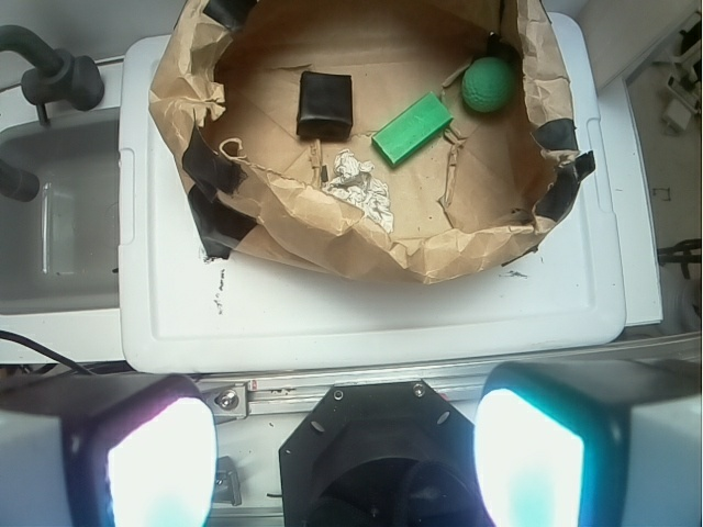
[INFO] the green block located at (411,130) to point (292,321) dist: 18.1 cm
[INFO] the green block located at (411,130) depth (from camera): 29.0 cm
[INFO] point (57,343) → point (320,116) length: 29.1 cm
[INFO] 3D distance between point (394,377) and point (386,170): 16.8 cm
